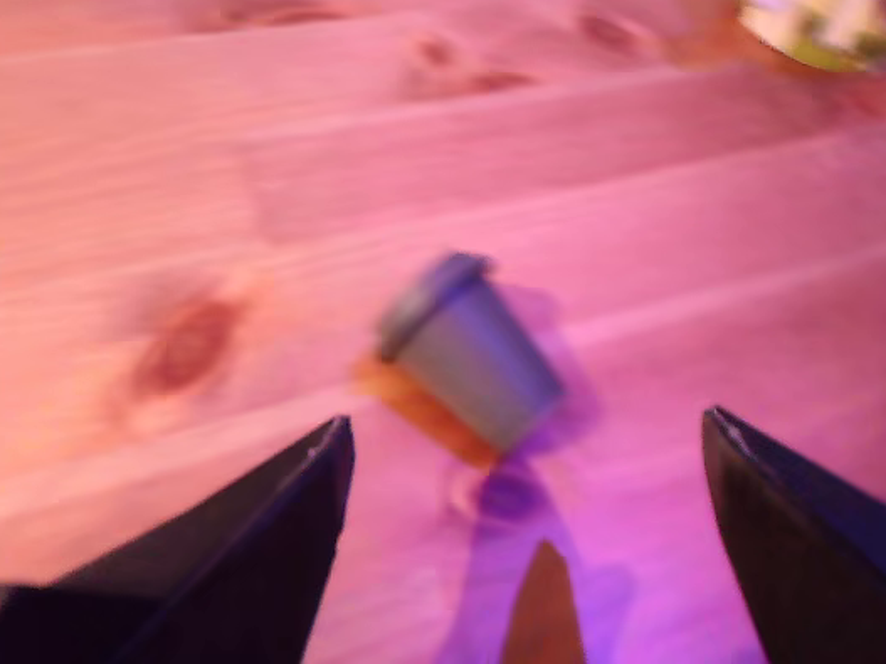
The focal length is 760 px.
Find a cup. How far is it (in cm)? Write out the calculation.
Position in the image: (449, 332)
Opposite edges: (412, 286), (544, 418)
Size in pixels = sqrt((544 - 412)^2 + (418 - 286)^2) = 187 px
Actual size ≈ 4.2 cm
Depth = focal length * actual size / size in pixels = 760 * 4.2 / 187 = 17.1 cm
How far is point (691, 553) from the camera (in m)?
0.176
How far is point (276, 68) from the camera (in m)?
0.251
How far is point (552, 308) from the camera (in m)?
0.210
